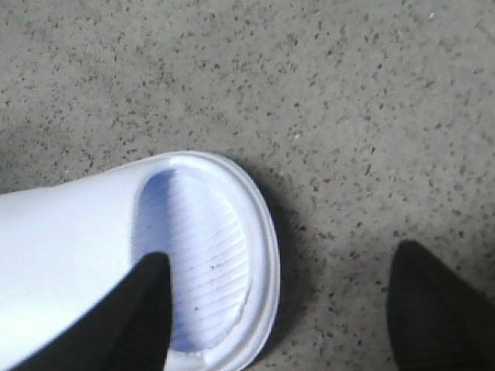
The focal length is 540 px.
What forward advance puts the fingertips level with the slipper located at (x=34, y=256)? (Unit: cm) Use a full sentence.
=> The remaining forward travel before the fingers are even with the slipper located at (x=34, y=256) is 7.9 centimetres.
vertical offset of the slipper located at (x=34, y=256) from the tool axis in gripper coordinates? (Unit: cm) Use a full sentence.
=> For the arm to point straight at the slipper located at (x=34, y=256), its up/down shift in the end effector's frame is 4.2 centimetres down.
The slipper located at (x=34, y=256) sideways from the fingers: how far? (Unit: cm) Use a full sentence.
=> The off-center distance of the slipper located at (x=34, y=256) from the gripper centerline is 9.3 centimetres left.
